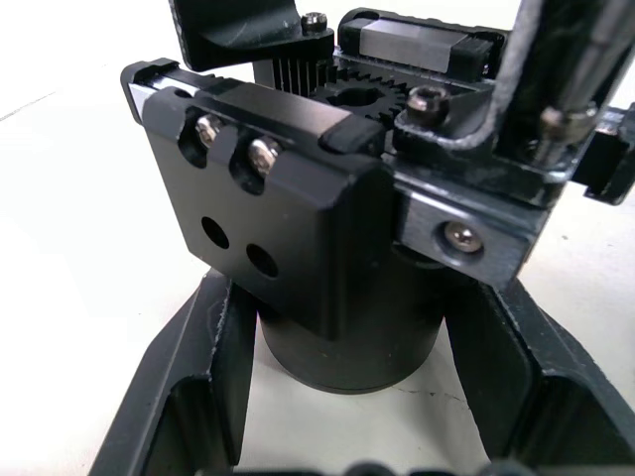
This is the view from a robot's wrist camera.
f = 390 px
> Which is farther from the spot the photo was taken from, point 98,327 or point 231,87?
point 98,327
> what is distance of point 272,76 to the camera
7.4 cm
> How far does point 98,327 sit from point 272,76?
8.0 cm
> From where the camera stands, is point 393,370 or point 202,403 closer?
point 202,403
